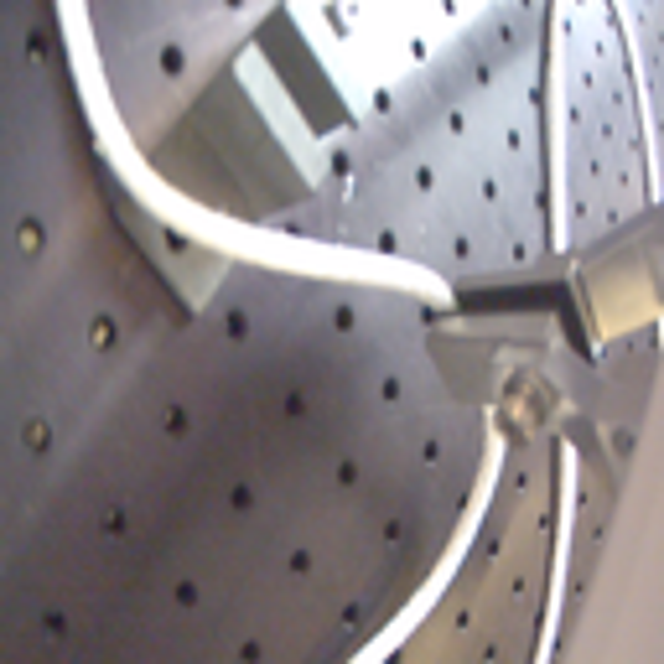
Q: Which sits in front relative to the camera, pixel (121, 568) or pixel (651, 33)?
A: pixel (121, 568)
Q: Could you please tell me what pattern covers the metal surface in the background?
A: Evenly spaced small round holes
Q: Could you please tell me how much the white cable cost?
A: Can't tell from the photo
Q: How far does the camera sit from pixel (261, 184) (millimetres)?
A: about 128 millimetres
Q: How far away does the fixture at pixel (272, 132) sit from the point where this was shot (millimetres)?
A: about 113 millimetres
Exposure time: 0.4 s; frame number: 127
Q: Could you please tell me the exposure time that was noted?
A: The noted exposure time is 0.4 s.
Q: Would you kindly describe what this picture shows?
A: A blurry close-up shows white cables running to and past a metal fitting, in front of a grey metal surface dotted with holes.
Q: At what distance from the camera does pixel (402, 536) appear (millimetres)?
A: about 173 millimetres
